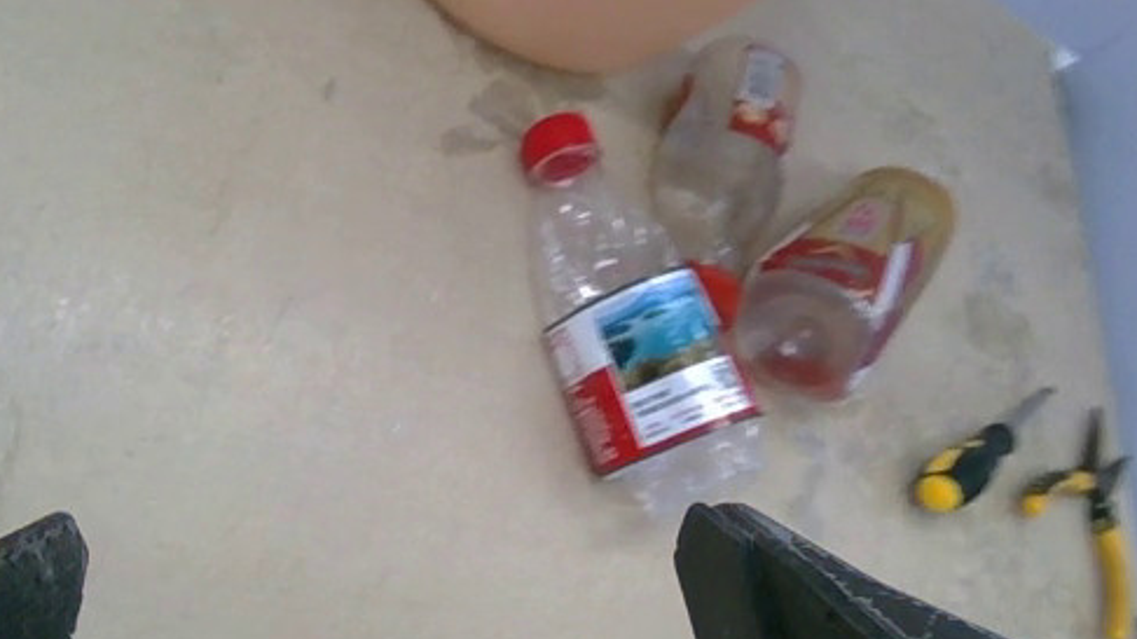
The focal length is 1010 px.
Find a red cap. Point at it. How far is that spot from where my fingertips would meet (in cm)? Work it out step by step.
Where the fingertips would meet: at (398, 528), depth: about 14.8 cm
Red cap: at (557, 143), depth: about 42.2 cm
Forward = object depth - fingertip depth = 42.2 - 14.8 = 27.4 cm
Right of the fingertips: about 5.2 cm
Down from the fingertips: about -11.6 cm
Total distance = sqrt(forward^2 + right^2 + down^2) = sqrt(27.4^2 + 5.2^2 + (-11.6)^2) = 30.2 cm
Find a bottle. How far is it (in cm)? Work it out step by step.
Pixel: (653, 387)
Edges: (548, 343), (695, 275)
Size in pixels = sqrt((695 - 548)^2 + (343 - 275)^2) = 162 px
Physical size: about 6.4 cm
Distance = focal length * physical size / size in pixels = 1010 * 6.4 / 162 = 39.9 cm
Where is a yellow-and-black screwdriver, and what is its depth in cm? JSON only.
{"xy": [958, 471], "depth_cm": 53.1}
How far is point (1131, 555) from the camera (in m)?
0.695
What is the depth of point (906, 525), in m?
0.535
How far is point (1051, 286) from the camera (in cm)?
70.5
